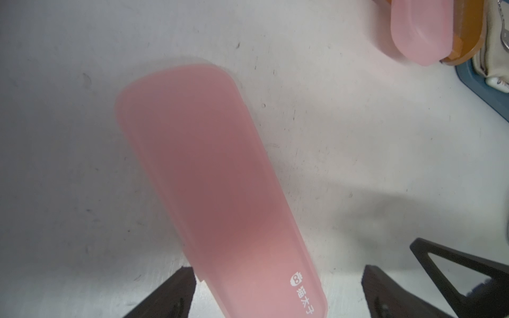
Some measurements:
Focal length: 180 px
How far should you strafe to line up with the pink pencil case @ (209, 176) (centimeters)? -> 4.4 cm to the left
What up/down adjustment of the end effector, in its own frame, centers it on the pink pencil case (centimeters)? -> 2.1 cm up
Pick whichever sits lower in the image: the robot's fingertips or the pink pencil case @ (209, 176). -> the robot's fingertips
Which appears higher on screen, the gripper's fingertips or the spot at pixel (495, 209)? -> the spot at pixel (495, 209)
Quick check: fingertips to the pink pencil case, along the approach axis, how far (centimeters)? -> 5.7 cm
